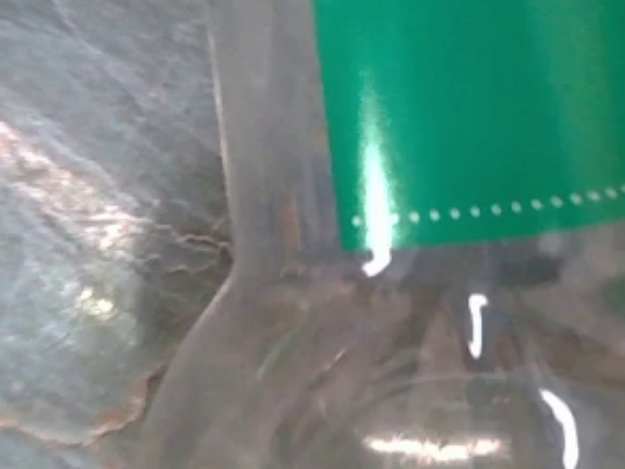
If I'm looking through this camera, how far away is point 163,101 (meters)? 0.100 m
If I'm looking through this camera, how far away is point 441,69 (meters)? 0.065 m
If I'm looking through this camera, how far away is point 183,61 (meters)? 0.098 m
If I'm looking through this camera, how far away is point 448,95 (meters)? 0.065 m
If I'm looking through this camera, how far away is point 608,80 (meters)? 0.065 m
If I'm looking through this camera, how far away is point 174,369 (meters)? 0.094 m
